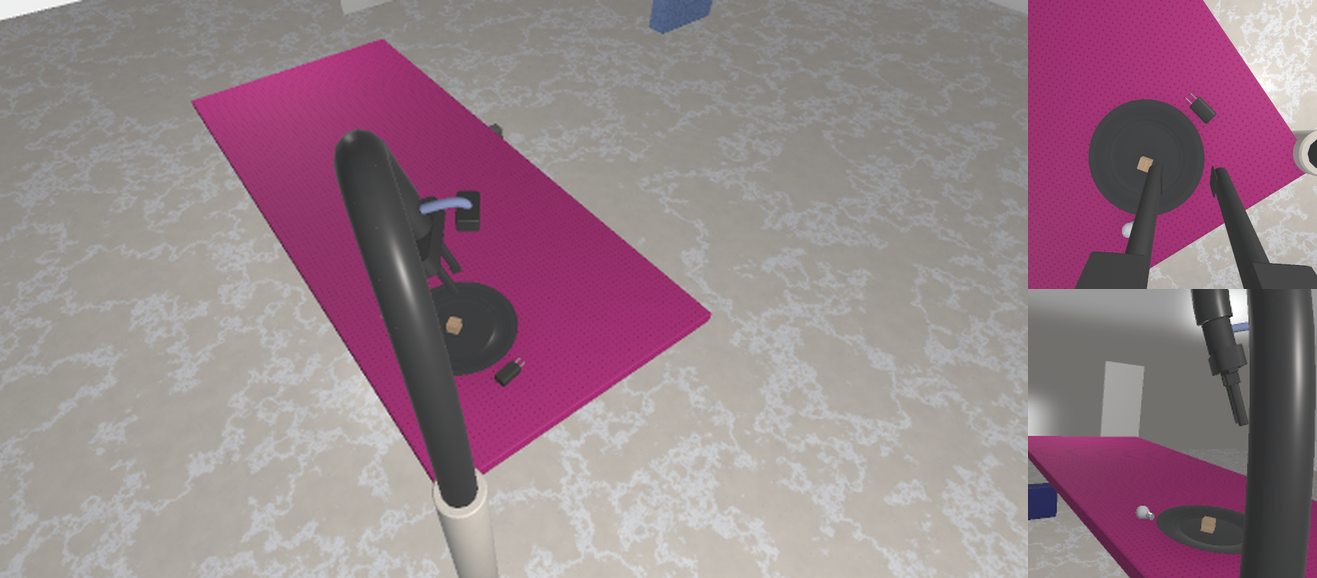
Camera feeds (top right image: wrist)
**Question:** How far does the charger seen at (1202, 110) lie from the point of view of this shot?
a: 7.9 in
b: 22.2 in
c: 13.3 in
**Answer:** c

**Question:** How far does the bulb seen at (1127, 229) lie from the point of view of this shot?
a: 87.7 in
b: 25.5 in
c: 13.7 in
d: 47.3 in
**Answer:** c

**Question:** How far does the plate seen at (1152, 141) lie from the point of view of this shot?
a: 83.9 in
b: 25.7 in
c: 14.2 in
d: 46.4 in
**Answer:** c

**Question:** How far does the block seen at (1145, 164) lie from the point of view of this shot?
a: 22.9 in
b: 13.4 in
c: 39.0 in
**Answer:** b

